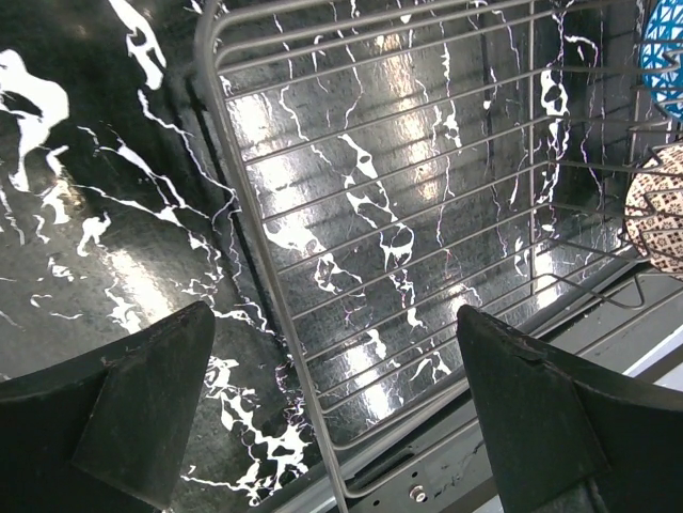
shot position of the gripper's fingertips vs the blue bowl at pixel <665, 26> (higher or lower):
Lower.
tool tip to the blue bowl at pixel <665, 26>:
308 mm.
